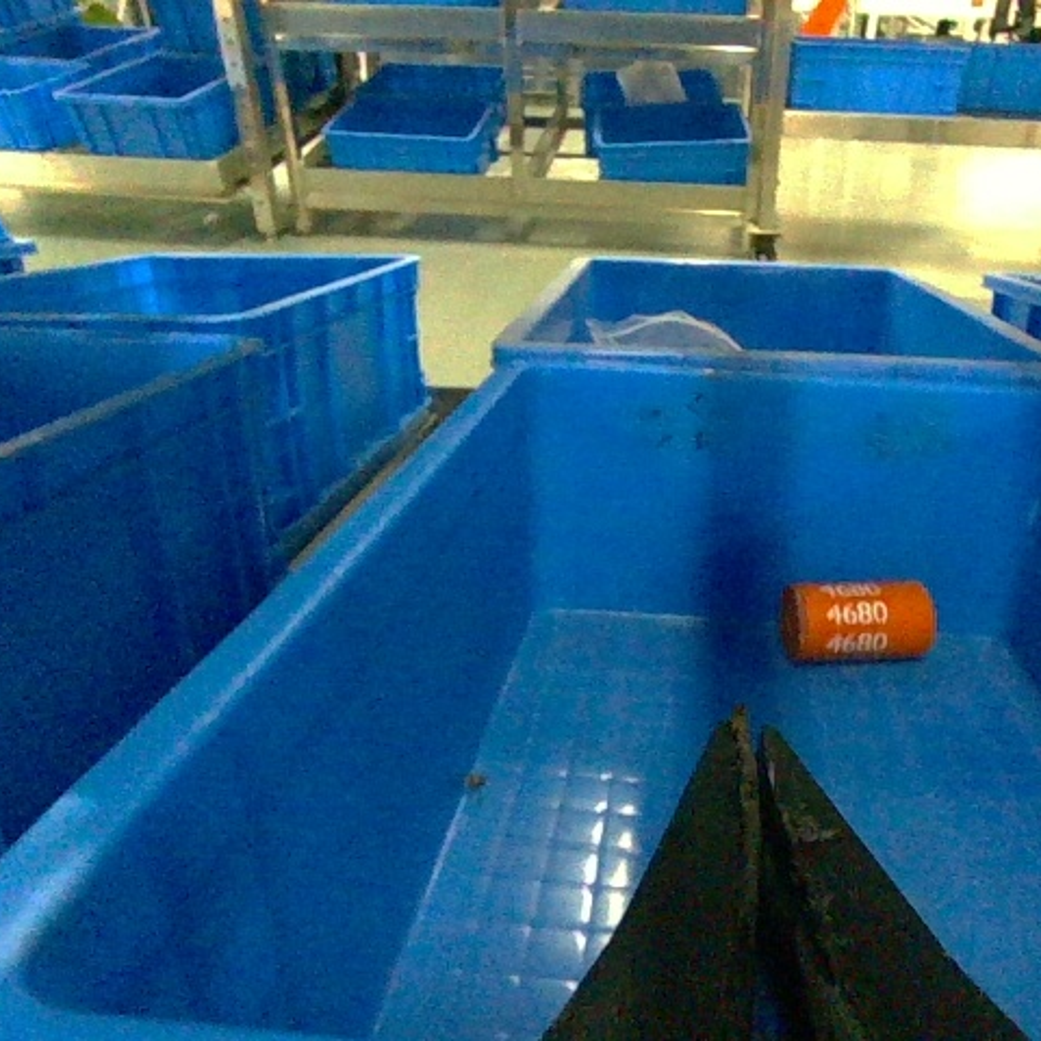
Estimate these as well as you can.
For a 10 cm opening, is the orange cap at column 862, row 623 narrow enough? -> yes
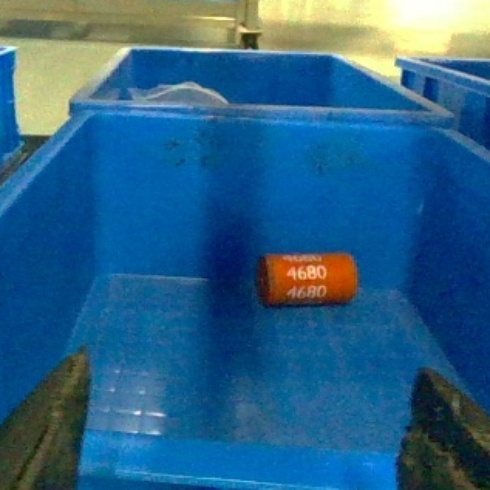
For a 9 cm opening, is the cap at column 306, row 280 narrow enough? -> yes
